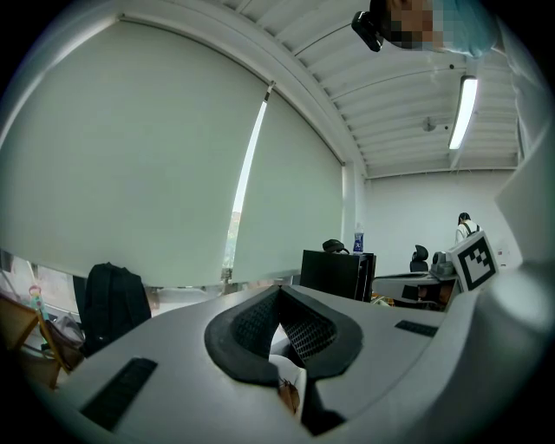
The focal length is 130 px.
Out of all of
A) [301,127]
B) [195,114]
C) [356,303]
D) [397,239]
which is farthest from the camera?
[397,239]

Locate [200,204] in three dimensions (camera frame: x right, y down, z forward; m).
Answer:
(-0.426, -0.089, 0.653)

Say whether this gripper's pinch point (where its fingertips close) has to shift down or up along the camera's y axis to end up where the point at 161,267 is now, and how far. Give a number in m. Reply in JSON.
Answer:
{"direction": "down", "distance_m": 0.182}

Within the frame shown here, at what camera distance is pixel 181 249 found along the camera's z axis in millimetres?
582

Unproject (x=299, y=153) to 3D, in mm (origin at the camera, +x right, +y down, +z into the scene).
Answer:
(221, -705, 1266)

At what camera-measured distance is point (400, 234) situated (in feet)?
7.24

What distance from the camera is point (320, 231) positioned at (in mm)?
1494

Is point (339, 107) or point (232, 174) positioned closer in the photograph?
point (232, 174)

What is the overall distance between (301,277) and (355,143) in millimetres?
2521

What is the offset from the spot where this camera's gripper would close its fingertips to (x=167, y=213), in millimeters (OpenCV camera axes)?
(-556, -87, 424)

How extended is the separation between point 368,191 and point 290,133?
260.8 centimetres

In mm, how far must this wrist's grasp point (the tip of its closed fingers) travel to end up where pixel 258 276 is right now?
846

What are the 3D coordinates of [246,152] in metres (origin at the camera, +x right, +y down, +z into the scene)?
(-0.224, -0.484, 0.848)

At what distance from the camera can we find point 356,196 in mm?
2083

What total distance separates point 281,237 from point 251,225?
0.952 ft

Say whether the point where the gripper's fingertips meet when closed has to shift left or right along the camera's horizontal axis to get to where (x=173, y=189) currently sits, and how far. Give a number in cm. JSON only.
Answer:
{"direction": "left", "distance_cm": 53.9}

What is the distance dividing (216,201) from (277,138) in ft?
2.60

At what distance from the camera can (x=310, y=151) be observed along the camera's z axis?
142.1cm

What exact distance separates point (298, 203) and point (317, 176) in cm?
55.7

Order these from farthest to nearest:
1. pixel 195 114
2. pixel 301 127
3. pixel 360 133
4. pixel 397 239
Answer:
pixel 397 239
pixel 360 133
pixel 301 127
pixel 195 114

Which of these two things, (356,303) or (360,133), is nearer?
(356,303)

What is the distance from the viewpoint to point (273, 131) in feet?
3.35

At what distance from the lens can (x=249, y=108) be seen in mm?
853

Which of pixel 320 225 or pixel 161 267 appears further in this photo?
pixel 320 225

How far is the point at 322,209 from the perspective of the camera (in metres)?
1.55

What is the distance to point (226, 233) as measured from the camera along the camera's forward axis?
762 millimetres

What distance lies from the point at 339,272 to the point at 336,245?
20.4 centimetres
